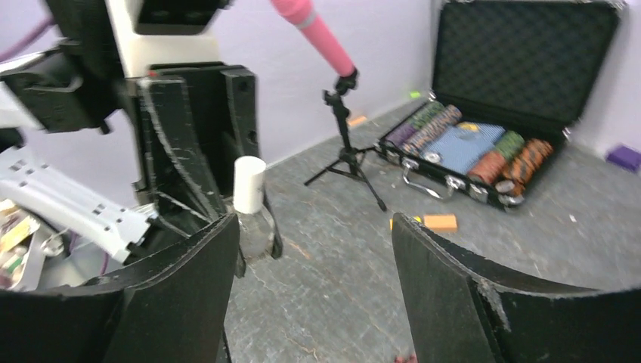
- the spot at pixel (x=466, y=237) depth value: 20 inches
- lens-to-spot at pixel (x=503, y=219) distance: 21 inches
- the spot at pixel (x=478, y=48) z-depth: 25 inches
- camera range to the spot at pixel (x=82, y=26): 9 inches
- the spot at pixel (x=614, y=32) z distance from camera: 19 inches
